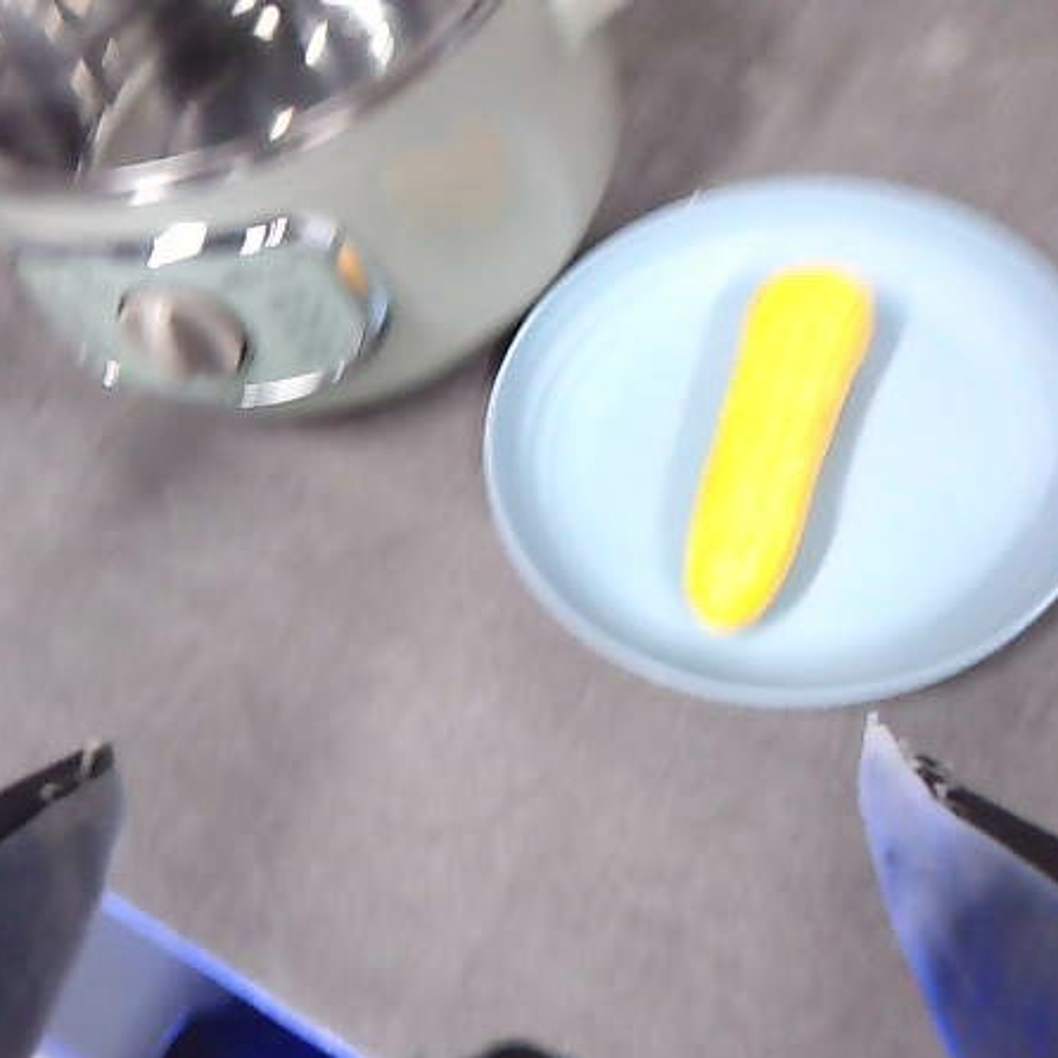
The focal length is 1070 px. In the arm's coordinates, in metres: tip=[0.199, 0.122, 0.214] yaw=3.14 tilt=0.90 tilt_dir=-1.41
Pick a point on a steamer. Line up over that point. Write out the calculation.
Steamer: at (271, 214)
Going straight down, the gripper lands at: (631, 998)
Offset right in the image ≈ -0.085 m
Offset up in the image ≈ 0.202 m
Image right, in the arm's axes = (cos(yaw), sin(yaw)) = (cos(3.14), sin(3.14)) = (-1.000, 0.002)
Image up, in the arm's axes = (-sin(yaw), cos(yaw)) = (-0.002, -1.000)
Move = offset right × image right + offset up × image up = -0.085 × (-1.000, 0.002) + 0.202 × (-0.002, -1.000) = (0.085, -0.202) m
Goal = tip + move = (0.199, 0.122) + (0.085, -0.202) = (0.284, -0.080) m
Length of the move = √(0.085² + (-0.202)²) = 0.219 m
Already lined up (within 0.02 m)? 0.219 ≥ 0.02, so no
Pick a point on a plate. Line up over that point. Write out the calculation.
Plate: at (980, 499)
Going straight down, the gripper lands at: (631, 998)
Offset right in the image ≈ 0.123 m
Offset up in the image ≈ 0.148 m
Image right, in the arm's axes = (cos(yaw), sin(yaw)) = (cos(3.14), sin(3.14)) = (-1.000, 0.002)
Image up, in the arm's axes = (-sin(yaw), cos(yaw)) = (-0.002, -1.000)
Move = offset right × image right + offset up × image up = 0.123 × (-1.000, 0.002) + 0.148 × (-0.002, -1.000) = (-0.123, -0.148) m
Goal = tip + move = (0.199, 0.122) + (-0.123, -0.148) = (0.076, -0.026) m
Length of the move = √((-0.123)² + (-0.148)²) = 0.192 m
Already lined up (within 0.02 m)? 0.192 ≥ 0.02, so no
